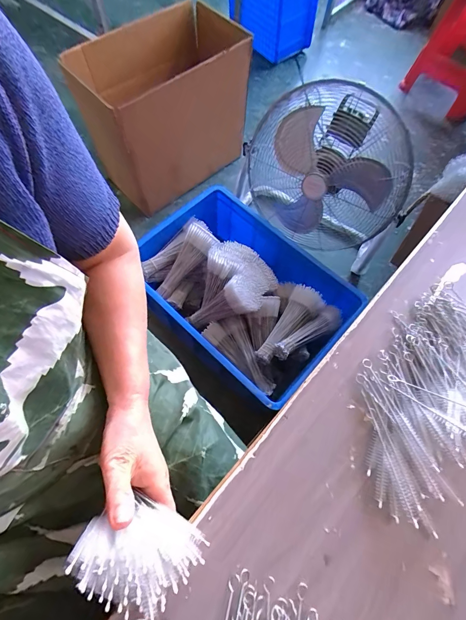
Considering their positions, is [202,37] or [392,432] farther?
[202,37]

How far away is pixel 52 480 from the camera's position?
32.3 cm

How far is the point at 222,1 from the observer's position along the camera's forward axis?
1.995 meters

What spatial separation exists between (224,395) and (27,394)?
26.94 inches

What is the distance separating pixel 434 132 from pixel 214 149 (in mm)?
872

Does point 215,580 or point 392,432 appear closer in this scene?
point 215,580

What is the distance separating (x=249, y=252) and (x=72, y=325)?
0.689 meters

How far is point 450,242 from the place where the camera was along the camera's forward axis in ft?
1.330

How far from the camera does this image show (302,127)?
0.875 metres

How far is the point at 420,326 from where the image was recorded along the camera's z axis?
13.67 inches

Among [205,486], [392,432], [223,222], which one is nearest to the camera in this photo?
[392,432]

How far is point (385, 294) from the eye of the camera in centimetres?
37.0

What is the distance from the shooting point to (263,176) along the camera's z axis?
1.091m

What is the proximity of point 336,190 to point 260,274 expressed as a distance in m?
0.356

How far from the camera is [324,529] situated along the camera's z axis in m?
0.279

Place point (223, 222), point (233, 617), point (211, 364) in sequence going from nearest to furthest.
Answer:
point (233, 617) → point (211, 364) → point (223, 222)

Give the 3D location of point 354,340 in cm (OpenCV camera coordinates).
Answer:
(13.7, 3.4, 35.1)

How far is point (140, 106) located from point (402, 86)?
3.957ft

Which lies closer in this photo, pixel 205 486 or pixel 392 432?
pixel 392 432

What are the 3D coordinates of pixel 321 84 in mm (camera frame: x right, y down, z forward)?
(238, -606, 835)

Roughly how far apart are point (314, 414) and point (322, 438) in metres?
0.024

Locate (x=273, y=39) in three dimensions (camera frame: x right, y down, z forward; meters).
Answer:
(0.240, -1.602, 1.836)

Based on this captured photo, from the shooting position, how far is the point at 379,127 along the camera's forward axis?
0.784m
